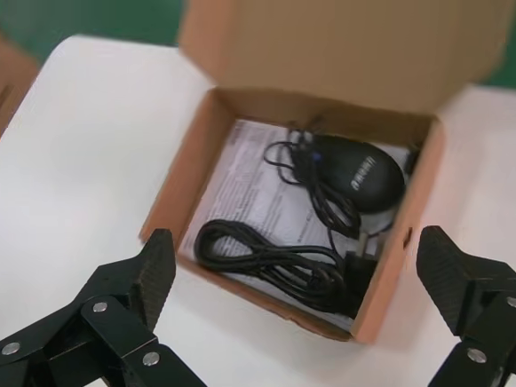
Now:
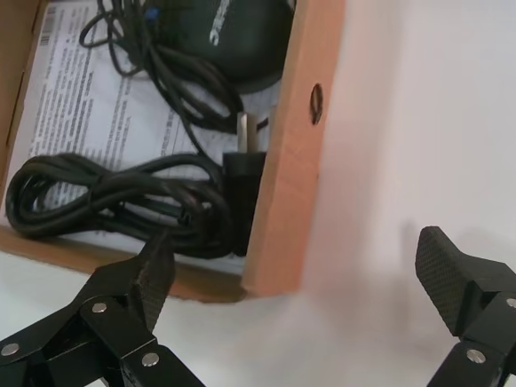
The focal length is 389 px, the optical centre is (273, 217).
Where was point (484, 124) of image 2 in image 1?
hidden
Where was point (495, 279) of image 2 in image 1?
on the gripper
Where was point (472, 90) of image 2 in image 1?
[501, 255]
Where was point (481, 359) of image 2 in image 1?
on the gripper
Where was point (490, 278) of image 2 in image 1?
on the gripper
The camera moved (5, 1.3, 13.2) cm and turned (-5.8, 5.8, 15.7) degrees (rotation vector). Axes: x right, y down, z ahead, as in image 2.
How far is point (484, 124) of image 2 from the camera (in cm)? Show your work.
In image 1: hidden, so can't triangulate
Depth ≈ 16.9 cm
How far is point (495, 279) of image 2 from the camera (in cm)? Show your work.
In image 1: it moves with the camera, so can't triangulate
Depth ≈ 11.1 cm
